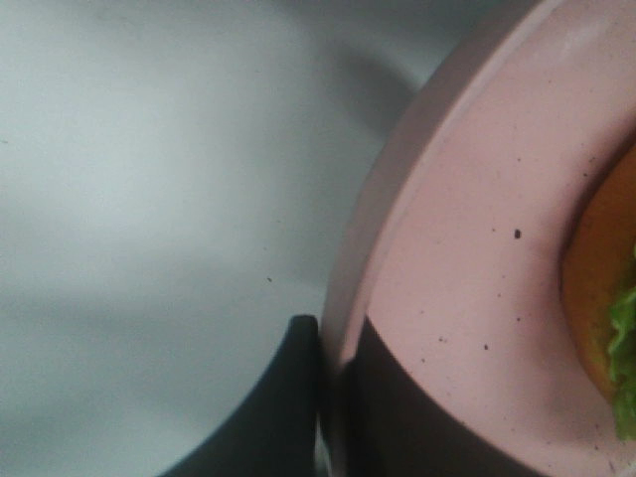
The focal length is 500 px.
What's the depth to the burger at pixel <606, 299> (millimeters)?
129 millimeters
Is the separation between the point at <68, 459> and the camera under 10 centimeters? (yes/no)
No
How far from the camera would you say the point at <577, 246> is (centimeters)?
13.3 centimeters
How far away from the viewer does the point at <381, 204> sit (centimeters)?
8.2 centimeters
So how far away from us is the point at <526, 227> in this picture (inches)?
5.0 inches
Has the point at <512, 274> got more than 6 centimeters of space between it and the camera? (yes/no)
Yes
